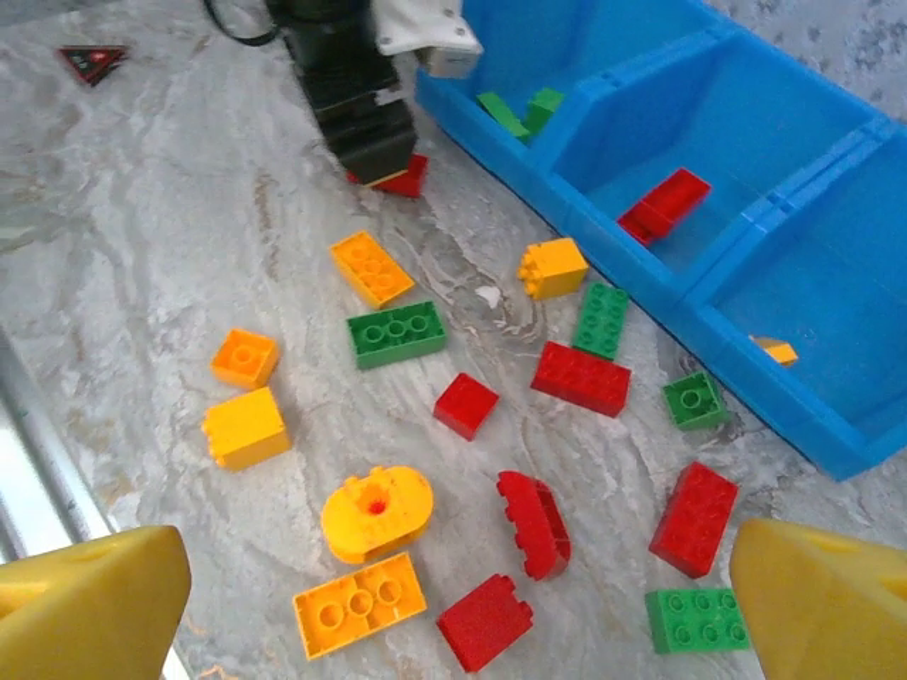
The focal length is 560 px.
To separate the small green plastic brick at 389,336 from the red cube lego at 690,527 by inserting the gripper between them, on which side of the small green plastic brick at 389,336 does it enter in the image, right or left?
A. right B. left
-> A.
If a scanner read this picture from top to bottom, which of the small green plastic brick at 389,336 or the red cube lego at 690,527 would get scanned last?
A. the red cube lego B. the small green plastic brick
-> A.
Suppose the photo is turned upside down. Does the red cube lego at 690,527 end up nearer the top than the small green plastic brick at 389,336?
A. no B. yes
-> B.
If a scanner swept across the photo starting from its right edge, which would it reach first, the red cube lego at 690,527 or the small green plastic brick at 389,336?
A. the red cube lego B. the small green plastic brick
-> A.
